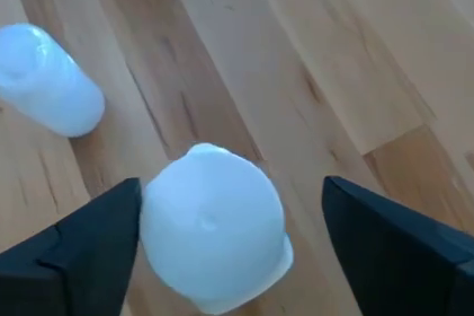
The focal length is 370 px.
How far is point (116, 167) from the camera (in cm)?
18.8
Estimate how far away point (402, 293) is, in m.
0.07
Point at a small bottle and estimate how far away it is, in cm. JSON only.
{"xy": [32, 73], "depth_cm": 14.1}
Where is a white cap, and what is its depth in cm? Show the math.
Location: (216, 245)
Endpoints: (168, 166), (260, 291)
Apparent size = sqrt((260 - 168)^2 + (291 - 166)^2) = 155 px
True size ≈ 4.2 cm
Depth = focal length * true size / apparent size = 370 * 4.2 / 155 = 10.0 cm
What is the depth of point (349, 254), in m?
0.09
